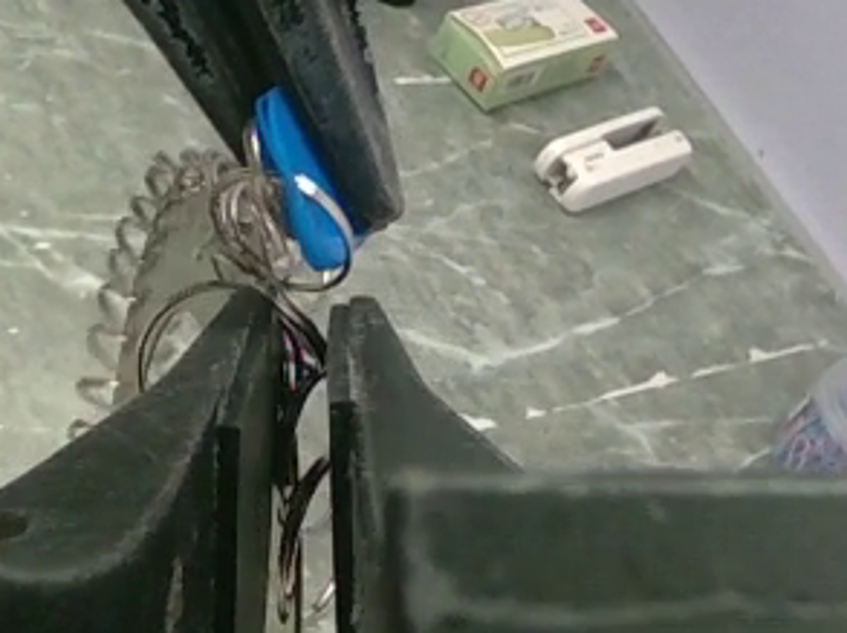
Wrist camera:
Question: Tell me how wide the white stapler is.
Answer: 1.7 in.

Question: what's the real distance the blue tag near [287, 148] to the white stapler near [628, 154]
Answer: 22.1 in.

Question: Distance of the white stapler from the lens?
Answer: 26.1 in.

